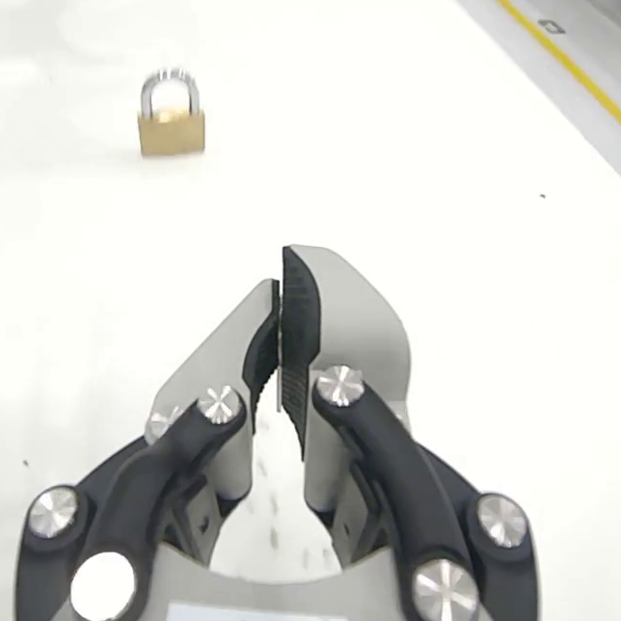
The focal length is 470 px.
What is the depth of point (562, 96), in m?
1.886
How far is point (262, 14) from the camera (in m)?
0.461
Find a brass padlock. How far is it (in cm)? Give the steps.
Location: (168, 132)
Edge pixels: (141, 112), (202, 112)
Size in the image = 202 - 141 = 61 px
Real size ≈ 4.1 cm
Depth = focal length × real size / size in the image = 470 × 4.1 / 61 = 31.6 cm
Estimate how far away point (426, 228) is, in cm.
31.6
